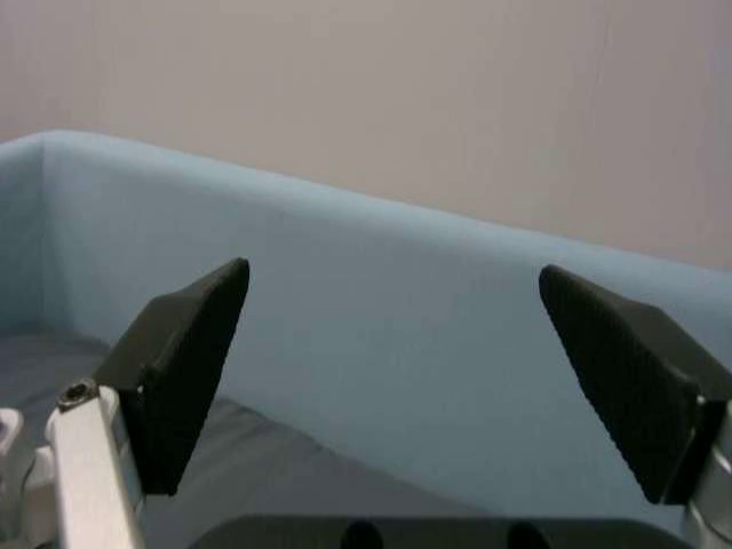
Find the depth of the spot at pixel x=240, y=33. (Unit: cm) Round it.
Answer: The depth is 63 cm.
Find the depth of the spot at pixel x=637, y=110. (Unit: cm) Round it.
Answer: The depth is 49 cm.
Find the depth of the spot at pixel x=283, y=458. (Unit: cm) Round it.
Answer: The depth is 47 cm.
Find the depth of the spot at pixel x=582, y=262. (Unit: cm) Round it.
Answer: The depth is 35 cm.
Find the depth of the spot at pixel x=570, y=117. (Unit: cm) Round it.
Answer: The depth is 51 cm.
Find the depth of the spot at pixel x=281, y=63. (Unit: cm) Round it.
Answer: The depth is 58 cm.
